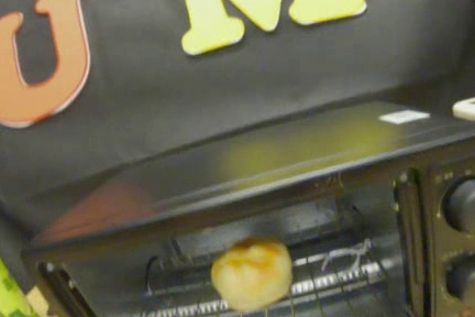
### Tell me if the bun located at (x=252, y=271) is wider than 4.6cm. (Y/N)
Y.

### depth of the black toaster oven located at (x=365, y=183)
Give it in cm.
19.1cm.

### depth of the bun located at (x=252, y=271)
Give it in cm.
25.9cm.

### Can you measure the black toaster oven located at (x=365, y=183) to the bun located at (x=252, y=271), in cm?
11.8cm.

